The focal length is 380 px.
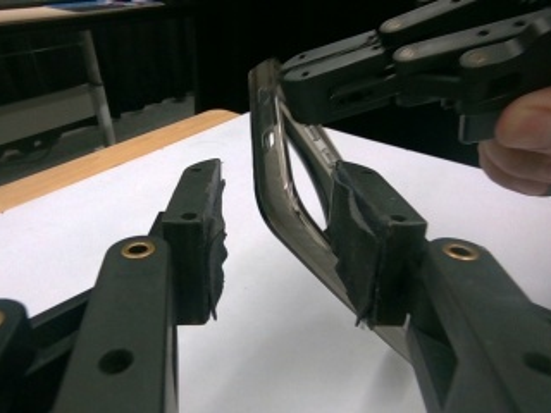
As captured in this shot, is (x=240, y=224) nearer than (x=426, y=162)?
Yes

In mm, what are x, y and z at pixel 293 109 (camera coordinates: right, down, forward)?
(7, -39, 152)

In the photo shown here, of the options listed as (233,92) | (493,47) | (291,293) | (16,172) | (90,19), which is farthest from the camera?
(16,172)

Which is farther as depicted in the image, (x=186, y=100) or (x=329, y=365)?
(x=186, y=100)

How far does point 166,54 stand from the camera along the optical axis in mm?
2325

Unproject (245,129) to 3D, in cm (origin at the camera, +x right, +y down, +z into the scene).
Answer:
(-4.5, -11.3, 54.8)

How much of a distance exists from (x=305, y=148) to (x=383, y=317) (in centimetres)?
8.8

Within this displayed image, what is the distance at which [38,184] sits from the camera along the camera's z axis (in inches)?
17.20

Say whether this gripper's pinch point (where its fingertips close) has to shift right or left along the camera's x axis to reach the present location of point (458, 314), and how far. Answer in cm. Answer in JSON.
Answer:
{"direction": "right", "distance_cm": 2.8}

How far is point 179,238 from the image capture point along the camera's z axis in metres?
0.078

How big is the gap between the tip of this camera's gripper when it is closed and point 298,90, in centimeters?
5.9

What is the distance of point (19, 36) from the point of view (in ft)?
3.050

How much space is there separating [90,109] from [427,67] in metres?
1.882

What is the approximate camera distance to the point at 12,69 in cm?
158.0

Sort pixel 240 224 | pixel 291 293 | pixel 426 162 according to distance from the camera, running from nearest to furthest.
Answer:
pixel 291 293 < pixel 240 224 < pixel 426 162

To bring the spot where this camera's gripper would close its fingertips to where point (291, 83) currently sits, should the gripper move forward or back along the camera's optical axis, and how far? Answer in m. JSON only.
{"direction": "forward", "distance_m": 0.034}

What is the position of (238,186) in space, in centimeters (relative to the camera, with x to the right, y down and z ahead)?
(-4.2, -2.2, 41.5)

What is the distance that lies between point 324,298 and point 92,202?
258 millimetres

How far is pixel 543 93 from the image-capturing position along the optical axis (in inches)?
4.85

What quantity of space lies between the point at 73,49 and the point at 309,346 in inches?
77.75

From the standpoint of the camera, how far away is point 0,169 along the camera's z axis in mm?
1759

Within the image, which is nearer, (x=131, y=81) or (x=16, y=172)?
(x=16, y=172)

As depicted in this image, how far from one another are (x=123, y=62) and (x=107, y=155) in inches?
74.86

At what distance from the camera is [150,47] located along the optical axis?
2.222 metres

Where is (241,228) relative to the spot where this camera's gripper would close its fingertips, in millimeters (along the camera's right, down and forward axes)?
(-34, 18, 239)

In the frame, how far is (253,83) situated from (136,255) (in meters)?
0.102

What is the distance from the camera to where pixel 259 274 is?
301 millimetres
